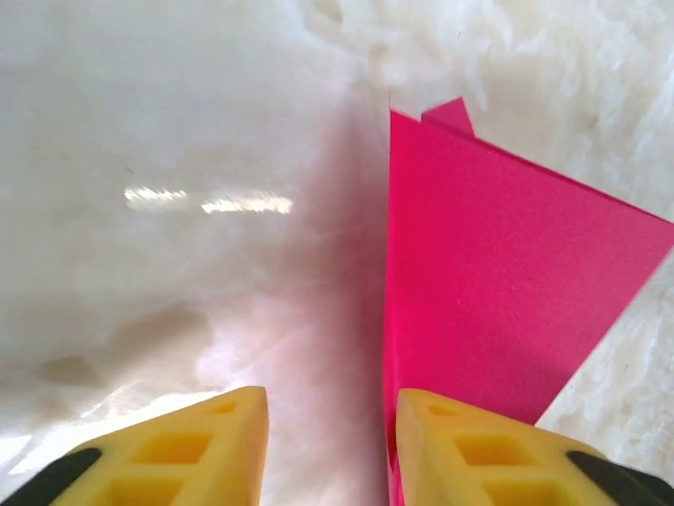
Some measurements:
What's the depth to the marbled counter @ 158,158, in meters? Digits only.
0.099
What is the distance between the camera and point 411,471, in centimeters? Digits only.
8.2
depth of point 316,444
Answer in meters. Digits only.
0.142
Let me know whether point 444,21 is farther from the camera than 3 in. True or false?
True
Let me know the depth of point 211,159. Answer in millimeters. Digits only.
106
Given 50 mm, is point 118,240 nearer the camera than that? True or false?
False
